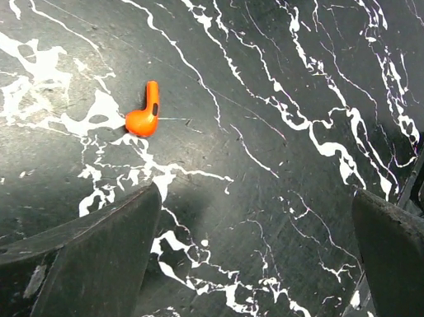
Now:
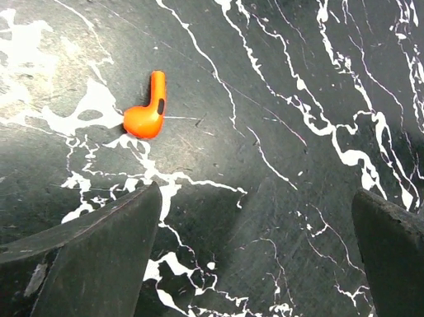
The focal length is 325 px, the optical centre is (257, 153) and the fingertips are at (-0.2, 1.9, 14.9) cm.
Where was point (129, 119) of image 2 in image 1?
[130, 121]
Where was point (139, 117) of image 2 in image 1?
[138, 119]
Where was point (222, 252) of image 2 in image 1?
[214, 231]
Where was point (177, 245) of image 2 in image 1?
[175, 225]
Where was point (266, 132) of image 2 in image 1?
[248, 129]
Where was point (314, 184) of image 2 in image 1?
[295, 173]
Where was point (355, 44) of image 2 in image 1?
[327, 49]
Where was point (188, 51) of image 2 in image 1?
[176, 63]
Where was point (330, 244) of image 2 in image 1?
[312, 226]
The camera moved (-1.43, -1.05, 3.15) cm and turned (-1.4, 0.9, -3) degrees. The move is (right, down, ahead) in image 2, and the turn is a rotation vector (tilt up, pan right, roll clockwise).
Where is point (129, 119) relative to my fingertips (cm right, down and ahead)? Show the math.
Match in image 1: (130, 121)
Lens distortion: small
With the camera's turn undone = (130, 121) rotated by (1.4, -0.9, 3) degrees = (126, 106)
Disparity in y = 106 - 119 = -13 px
Pixels from centre = 106 - 153 = -47 px
Depth = (focal length * move down - pixels from centre * move ahead) / disparity = (325 * (-1.05) - (-47) * 3.15) / (-13) = (-341.25 - (-148.05)) / (-13) = -193.2 / (-13) = 14.9 cm
Right of the camera = (x - centre x) * depth / focal length = (129 - 257) * 14.9 / 325 = -5.9 cm
Down from the camera = (y - centre y) * depth / focal length = (119 - 153) * 14.9 / 325 = -1.6 cm
From the fingertips = (right, down, depth) - fingertips = (-5.9, -1.6, 14.9) - (-0.2, 1.9, 14.9) = (-5.7, -3.5, 0.0) cm
If I closed now, would that point be between the fingertips? no
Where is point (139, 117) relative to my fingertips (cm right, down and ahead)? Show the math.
Match in image 1: (138, 119)
Lens distortion: small
With the camera's turn undone = (138, 119) rotated by (1.4, -0.9, 3) degrees = (134, 104)
Disparity in y = 104 - 117 = -13 px
Pixels from centre = 104 - 153 = -49 px
Depth = (focal length * move down - pixels from centre * move ahead) / disparity = (325 * (-1.05) - (-49) * 3.15) / (-13) = (-341.25 - (-154.35)) / (-13) = -186.9 / (-13) = 14.4 cm
Right of the camera = (x - centre x) * depth / focal length = (139 - 257) * 14.4 / 325 = -5.2 cm
Down from the camera = (y - centre y) * depth / focal length = (117 - 153) * 14.4 / 325 = -1.6 cm
From the fingertips = (right, down, depth) - fingertips = (-5.2, -1.6, 14.4) - (-0.2, 1.9, 14.9) = (-5.0, -3.5, -0.5) cm
If I closed now, would that point be between the fingertips? no
